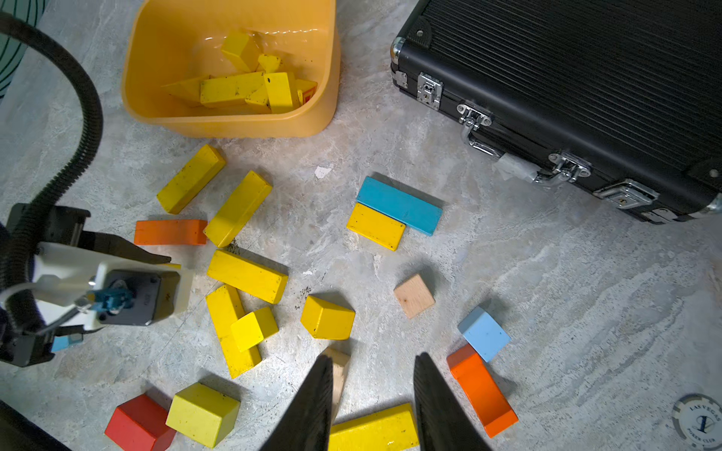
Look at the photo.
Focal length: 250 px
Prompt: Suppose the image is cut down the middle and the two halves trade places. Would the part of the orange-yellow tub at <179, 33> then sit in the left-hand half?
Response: no

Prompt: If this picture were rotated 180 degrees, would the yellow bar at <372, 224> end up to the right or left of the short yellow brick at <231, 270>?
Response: left

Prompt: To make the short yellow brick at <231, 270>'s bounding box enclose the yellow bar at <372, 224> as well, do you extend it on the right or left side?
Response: right

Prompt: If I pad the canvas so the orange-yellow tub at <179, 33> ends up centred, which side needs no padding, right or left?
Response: right

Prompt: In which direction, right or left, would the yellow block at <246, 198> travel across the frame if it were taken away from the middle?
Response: left

